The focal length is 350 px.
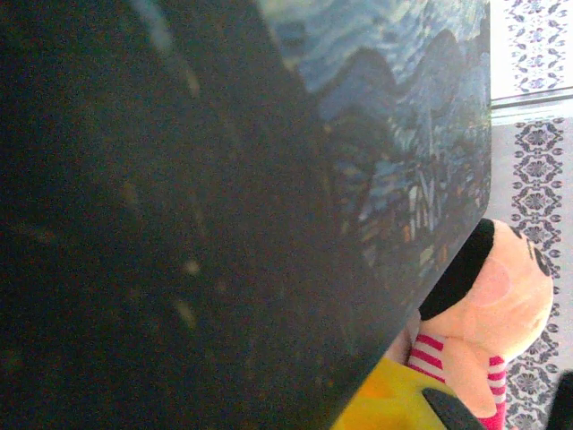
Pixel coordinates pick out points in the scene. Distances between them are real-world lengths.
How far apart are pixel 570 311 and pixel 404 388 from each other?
2.118 feet

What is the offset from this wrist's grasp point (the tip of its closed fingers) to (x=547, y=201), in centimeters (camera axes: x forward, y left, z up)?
(50.0, -45.4, 6.3)

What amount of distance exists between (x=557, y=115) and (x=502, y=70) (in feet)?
0.45

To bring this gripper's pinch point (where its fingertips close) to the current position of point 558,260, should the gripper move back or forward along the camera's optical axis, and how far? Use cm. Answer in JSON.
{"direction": "forward", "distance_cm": 46.8}

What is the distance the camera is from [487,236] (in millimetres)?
229

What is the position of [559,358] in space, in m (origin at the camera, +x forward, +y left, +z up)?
(0.529, -0.423, -0.214)

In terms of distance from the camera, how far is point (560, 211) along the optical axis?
0.58 metres

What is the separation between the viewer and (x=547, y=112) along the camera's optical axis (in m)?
0.62

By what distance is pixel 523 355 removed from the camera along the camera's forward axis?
554mm

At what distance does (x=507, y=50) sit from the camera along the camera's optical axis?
54.1cm

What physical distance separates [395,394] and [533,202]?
2.256ft

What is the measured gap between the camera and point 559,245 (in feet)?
1.86

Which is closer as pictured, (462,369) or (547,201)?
(462,369)

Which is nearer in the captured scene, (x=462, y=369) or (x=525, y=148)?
(x=462, y=369)

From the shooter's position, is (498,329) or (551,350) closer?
(498,329)

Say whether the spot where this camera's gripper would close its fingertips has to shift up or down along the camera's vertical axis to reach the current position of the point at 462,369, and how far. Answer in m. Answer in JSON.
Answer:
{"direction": "down", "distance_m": 0.067}

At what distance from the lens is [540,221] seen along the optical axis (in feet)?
1.94

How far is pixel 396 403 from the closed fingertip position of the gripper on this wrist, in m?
0.04

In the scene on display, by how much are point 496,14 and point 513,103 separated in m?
0.21

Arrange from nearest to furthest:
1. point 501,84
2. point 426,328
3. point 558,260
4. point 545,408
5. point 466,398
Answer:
point 466,398, point 426,328, point 545,408, point 558,260, point 501,84

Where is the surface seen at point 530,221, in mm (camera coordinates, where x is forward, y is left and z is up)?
(599, -430, -6)

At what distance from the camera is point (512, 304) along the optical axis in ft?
0.72

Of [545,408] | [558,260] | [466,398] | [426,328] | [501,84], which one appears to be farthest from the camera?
[501,84]

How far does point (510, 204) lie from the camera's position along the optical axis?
2.044 feet

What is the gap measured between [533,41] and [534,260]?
1.519 feet

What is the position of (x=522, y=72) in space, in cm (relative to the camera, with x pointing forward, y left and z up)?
(58.1, -40.3, 24.3)
